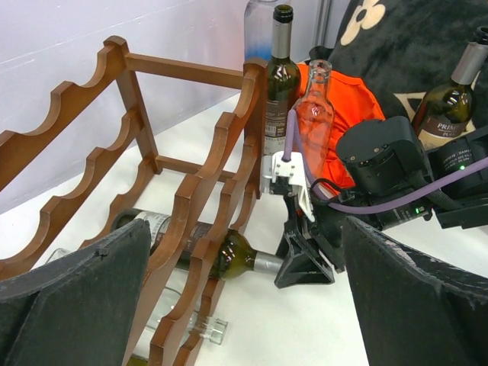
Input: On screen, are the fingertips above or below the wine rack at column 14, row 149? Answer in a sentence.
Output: In the shot, the fingertips are below the wine rack at column 14, row 149.
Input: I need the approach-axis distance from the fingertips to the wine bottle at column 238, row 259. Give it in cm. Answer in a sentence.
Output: The wine bottle at column 238, row 259 is 12.4 cm ahead.
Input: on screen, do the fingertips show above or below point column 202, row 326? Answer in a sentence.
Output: In the image, the fingertips are above point column 202, row 326.
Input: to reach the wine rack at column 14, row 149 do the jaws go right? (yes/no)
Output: No
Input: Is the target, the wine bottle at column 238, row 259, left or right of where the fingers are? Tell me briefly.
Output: Left!
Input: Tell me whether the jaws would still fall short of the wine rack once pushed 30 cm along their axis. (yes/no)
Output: No
